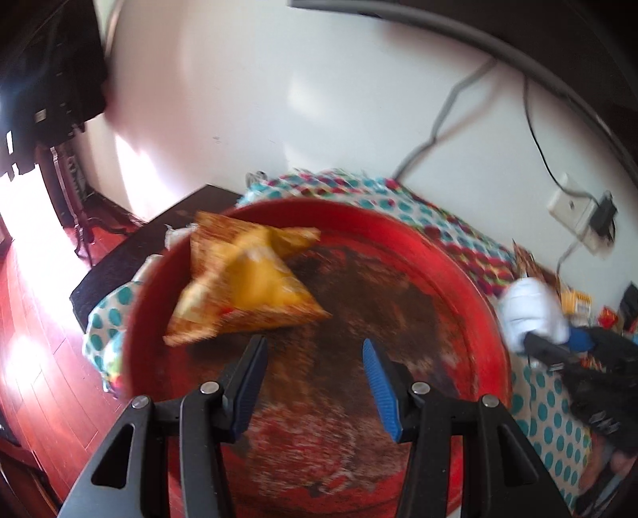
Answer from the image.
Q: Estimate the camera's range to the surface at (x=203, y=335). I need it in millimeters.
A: 148 millimeters
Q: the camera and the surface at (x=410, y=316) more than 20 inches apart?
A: nope
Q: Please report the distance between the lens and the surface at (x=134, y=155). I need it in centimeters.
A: 71.8 centimeters
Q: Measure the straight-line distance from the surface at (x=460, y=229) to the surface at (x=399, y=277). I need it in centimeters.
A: 20.9 centimeters
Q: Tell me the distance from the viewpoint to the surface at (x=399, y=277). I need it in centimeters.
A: 26.4 centimeters
